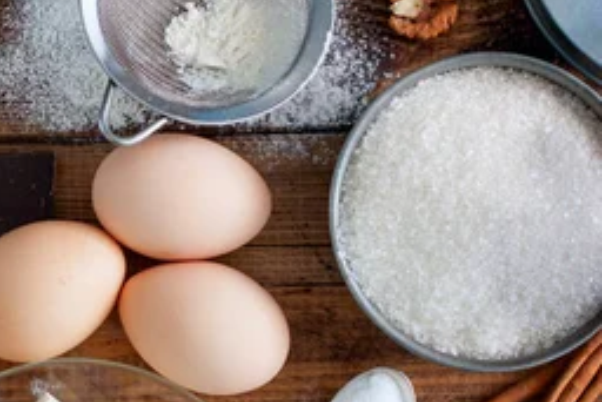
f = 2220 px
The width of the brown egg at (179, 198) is 4 cm.
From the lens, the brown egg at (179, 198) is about 68 cm away.
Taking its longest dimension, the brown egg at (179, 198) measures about 6 cm.
